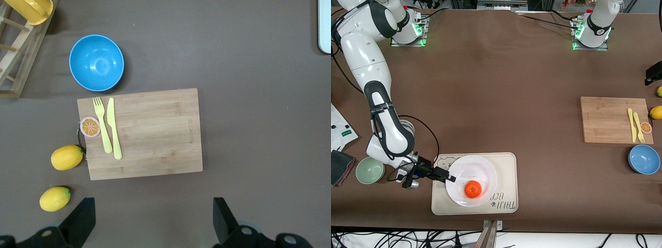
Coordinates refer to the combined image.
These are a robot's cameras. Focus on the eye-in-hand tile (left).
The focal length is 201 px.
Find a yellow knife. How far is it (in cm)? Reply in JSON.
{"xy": [115, 129], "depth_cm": 55.8}
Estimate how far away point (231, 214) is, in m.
0.123
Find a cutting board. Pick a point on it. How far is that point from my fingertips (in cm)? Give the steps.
Where the fingertips would meet: pixel (154, 202), depth ≈ 16.4 cm
Cutting board: pixel (150, 134), depth ≈ 56.2 cm
Forward = object depth - fingertip depth = 56.2 - 16.4 = 39.8 cm
Right of the fingertips ≈ -3.5 cm
Down from the fingertips ≈ -3.9 cm
Straight-line distance = √(forward² + right² + down²) = √(39.8² + (-3.5)² + (-3.9)²) = 40.1 cm
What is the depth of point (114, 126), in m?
0.557
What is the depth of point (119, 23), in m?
0.525
